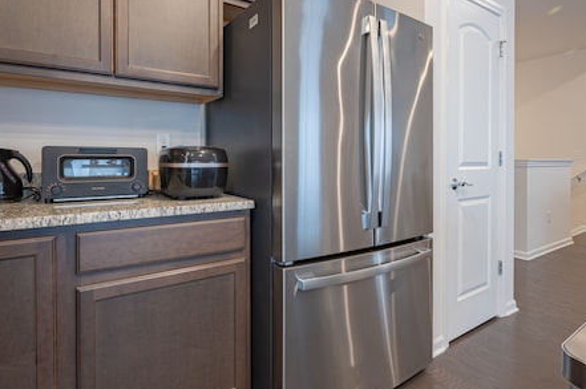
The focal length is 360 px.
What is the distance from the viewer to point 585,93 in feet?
17.7

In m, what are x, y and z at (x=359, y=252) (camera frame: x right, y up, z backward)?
(0.31, -0.27, -1.70)

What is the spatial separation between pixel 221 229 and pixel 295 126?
0.52 m

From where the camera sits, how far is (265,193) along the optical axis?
60.5 inches

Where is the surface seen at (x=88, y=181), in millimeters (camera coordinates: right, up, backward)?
(-830, 57, -1521)

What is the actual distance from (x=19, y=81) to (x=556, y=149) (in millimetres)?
7066

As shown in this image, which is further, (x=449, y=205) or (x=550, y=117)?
(x=550, y=117)

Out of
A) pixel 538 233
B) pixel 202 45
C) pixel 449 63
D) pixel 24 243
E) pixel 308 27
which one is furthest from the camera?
pixel 538 233

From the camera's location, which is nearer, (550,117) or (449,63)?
(449,63)

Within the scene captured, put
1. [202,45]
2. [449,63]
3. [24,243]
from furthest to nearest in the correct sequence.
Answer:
[449,63] > [202,45] > [24,243]

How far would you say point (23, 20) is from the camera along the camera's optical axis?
1421mm

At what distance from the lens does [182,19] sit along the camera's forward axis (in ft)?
5.60

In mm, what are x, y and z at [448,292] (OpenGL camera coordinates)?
(942, -590, -2181)

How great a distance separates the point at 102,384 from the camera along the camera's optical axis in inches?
52.4

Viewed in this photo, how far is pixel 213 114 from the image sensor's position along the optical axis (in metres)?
2.06

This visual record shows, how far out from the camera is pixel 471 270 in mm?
2324

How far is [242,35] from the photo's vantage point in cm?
168

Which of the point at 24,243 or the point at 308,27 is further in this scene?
the point at 308,27

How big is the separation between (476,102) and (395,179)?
1.06 m

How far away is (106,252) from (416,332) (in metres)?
1.47

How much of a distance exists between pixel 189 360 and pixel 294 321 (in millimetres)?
444

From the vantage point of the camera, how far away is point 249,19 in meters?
1.61

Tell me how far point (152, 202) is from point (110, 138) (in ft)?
2.13
